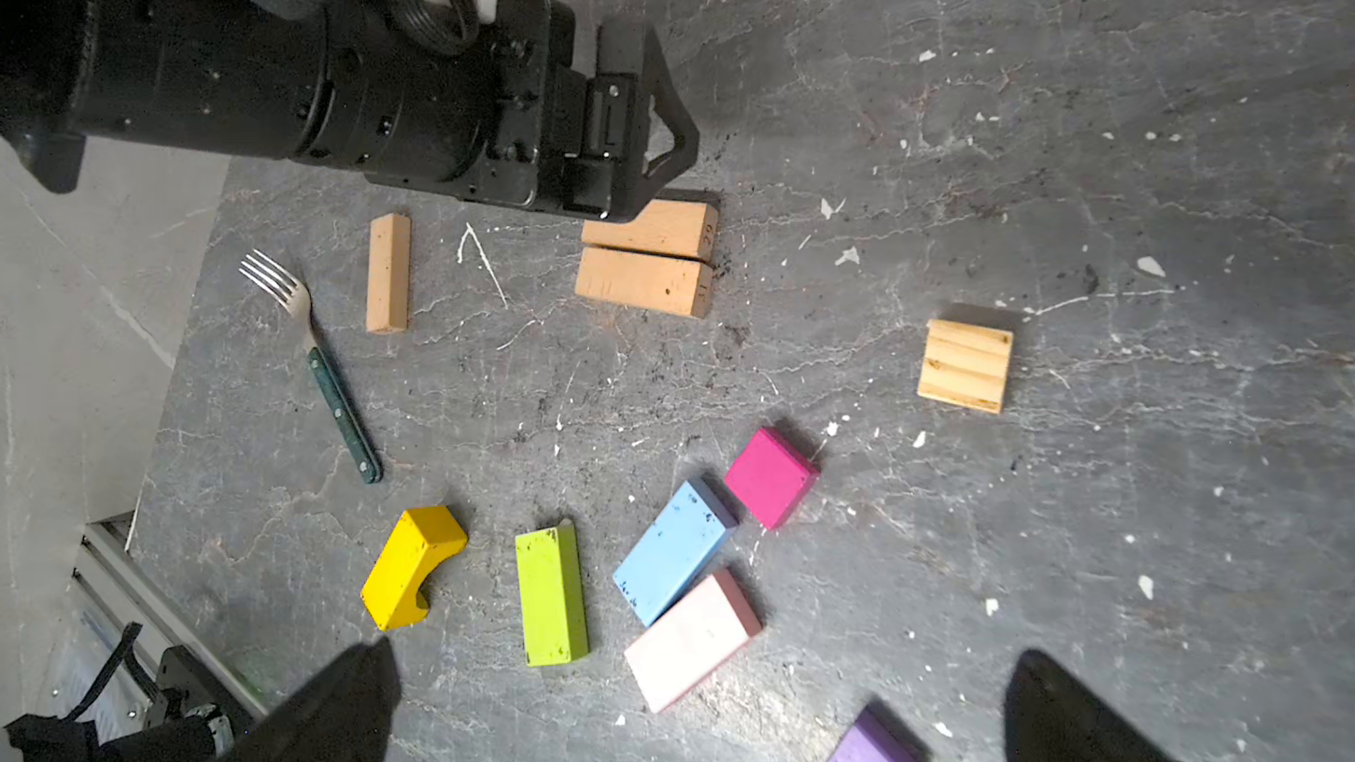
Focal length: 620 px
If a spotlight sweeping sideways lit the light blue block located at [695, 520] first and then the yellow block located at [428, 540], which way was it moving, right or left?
left

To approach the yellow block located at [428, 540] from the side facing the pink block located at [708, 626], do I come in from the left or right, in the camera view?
right

